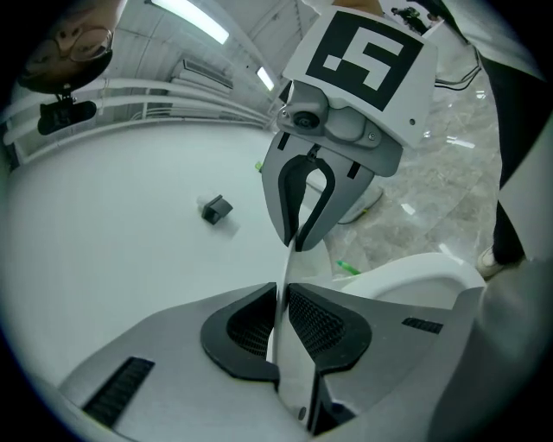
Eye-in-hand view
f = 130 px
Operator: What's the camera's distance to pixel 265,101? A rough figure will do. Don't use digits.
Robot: three hundred sixty-eight centimetres
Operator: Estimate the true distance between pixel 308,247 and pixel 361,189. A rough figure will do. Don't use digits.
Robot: seven centimetres
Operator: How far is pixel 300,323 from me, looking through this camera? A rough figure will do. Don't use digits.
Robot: nine centimetres
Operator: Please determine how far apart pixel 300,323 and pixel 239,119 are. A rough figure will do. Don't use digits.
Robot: four hundred eighteen centimetres
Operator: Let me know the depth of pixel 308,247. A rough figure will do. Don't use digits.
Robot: twelve centimetres
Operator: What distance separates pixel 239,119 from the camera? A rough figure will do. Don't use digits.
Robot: two hundred ninety-nine centimetres
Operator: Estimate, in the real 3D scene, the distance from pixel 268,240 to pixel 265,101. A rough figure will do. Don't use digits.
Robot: five hundred nine centimetres
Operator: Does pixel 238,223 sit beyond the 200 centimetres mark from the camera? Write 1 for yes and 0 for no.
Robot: 0
